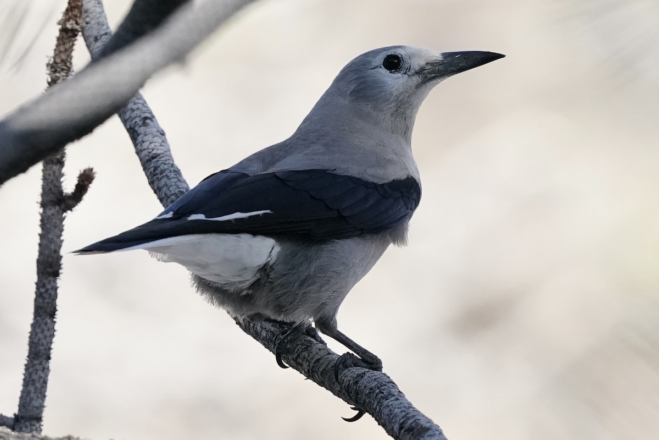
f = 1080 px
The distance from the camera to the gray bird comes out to 53.6 centimetres.
